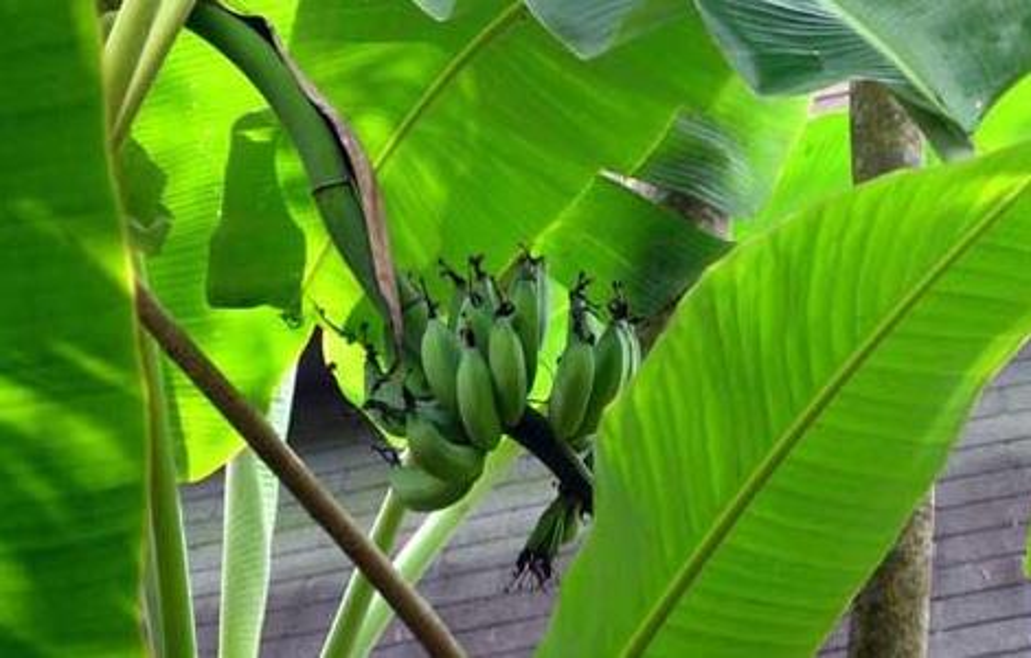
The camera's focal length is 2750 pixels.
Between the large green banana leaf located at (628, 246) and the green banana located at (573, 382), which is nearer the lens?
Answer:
the green banana
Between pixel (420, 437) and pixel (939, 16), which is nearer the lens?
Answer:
pixel (939, 16)
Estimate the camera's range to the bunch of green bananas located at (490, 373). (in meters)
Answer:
2.76 m
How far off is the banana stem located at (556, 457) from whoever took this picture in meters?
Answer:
2.74 m
